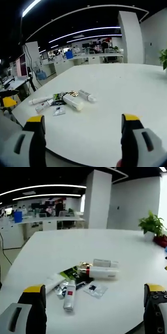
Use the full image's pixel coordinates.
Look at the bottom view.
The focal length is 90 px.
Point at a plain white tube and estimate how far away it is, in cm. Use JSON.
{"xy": [52, 281], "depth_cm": 27.6}
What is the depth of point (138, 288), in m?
0.30
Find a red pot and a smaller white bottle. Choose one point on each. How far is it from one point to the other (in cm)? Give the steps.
Red pot: at (162, 241), depth ≈ 83.7 cm
Smaller white bottle: at (105, 263), depth ≈ 42.1 cm
Difference across the image ≈ 78.9 cm
Depth difference = 83.7 - 42.1 = 41.6 cm
Straight-line distance = √(difference across the image² + depth difference²) = √(78.9² + 41.6²) = 89.2 cm
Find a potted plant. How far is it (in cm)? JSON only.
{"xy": [152, 223], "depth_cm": 88.2}
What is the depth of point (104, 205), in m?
2.76
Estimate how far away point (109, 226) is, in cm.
372.5
